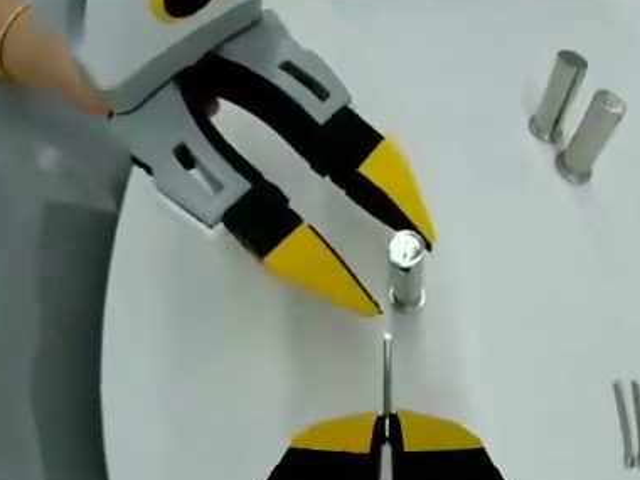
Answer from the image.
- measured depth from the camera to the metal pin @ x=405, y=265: 5 inches
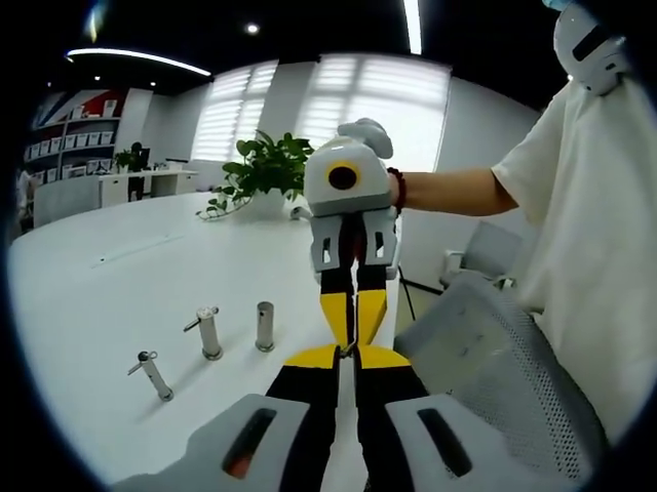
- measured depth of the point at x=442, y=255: 89 inches
